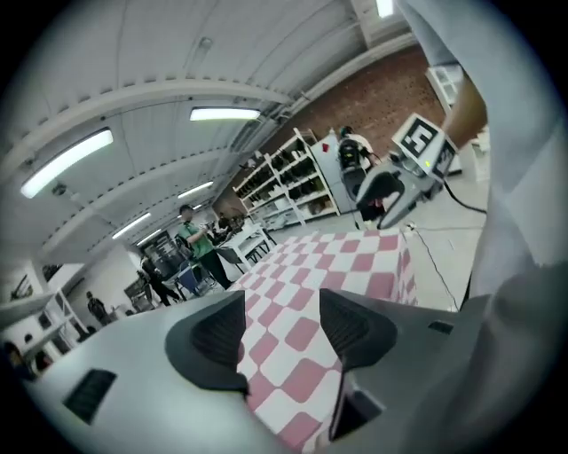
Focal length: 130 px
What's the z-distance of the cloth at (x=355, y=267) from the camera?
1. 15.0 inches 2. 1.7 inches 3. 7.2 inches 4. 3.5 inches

1

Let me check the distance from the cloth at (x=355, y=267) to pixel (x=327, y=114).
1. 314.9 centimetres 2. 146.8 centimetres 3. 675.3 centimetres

1

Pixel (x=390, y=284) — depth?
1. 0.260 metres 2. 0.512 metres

1

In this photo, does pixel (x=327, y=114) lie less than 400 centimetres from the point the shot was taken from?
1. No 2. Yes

2

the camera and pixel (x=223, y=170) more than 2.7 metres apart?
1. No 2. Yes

2

